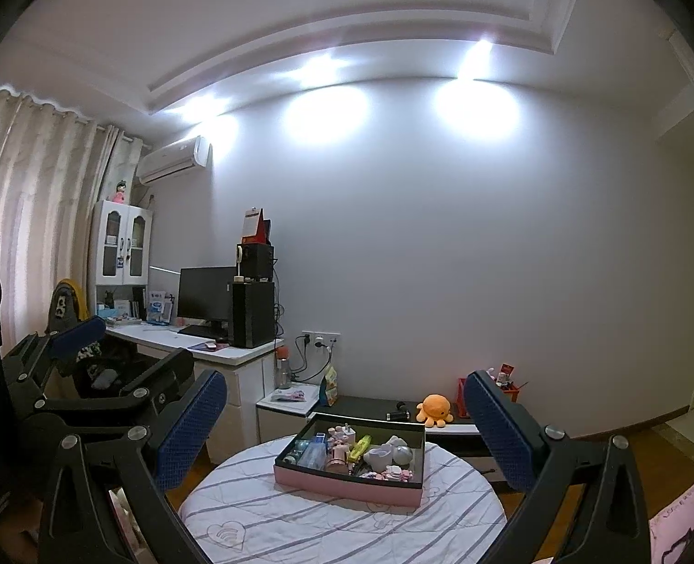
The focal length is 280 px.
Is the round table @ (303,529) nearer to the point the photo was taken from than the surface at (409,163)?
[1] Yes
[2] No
1

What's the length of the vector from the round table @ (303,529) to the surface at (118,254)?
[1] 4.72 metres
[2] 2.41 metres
2

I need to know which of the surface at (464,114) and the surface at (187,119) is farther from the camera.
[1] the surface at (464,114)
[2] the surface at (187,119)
2

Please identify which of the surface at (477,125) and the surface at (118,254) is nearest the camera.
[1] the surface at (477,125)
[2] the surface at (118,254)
1

